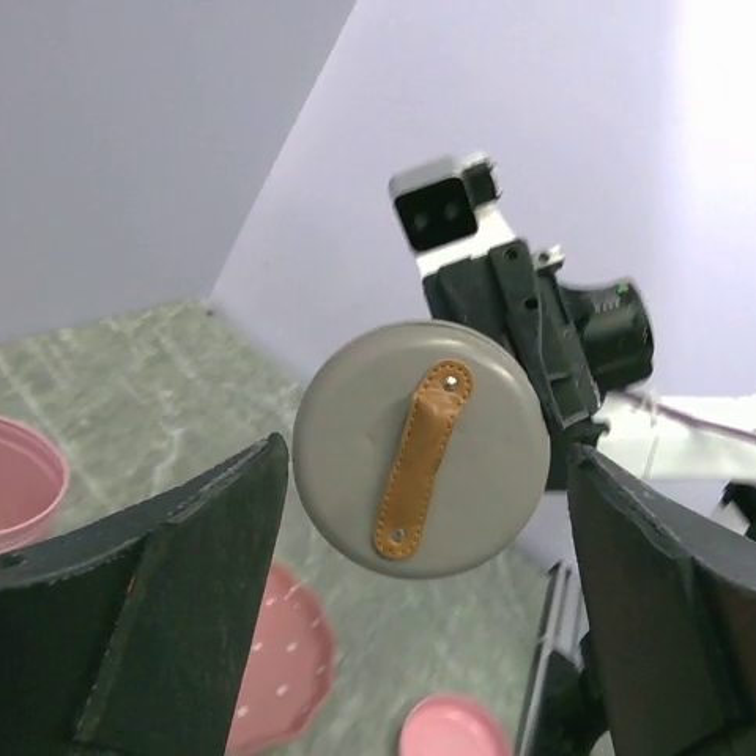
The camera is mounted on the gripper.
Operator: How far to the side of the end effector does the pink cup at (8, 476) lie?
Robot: 0.307 m left.
